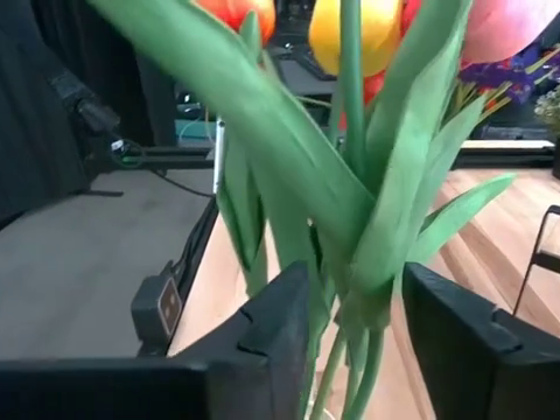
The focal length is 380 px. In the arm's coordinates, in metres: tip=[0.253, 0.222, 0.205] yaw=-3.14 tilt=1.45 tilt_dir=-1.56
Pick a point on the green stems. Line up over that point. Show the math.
Green stems: at (354, 235)
Spot straight below the gripper: (362, 273)
Gap right in the picture ≈ -0.002 m
Gap up in the picture ≈ 0.004 m
Picture right, in the arm's axes = (cos(yaw), sin(yaw)) = (cos(-3.14), sin(-3.14)) = (-1.000, -0.002)
Picture up, in the arm's axes = (-sin(yaw), cos(yaw)) = (0.002, -1.000)
Move = gap right * picture right + gap up * picture up = -0.002 * (-1.000, -0.002) + 0.004 * (0.002, -1.000) = (0.002, -0.004) m
Target = tip + move = (0.253, 0.222) + (0.002, -0.004) = (0.255, 0.218) m
Distance to move = sqrt(0.002^2 + (-0.004)^2) = 0.004 m
Lined up before the move (within 0.02 m)? 0.004 < 0.02, so yes
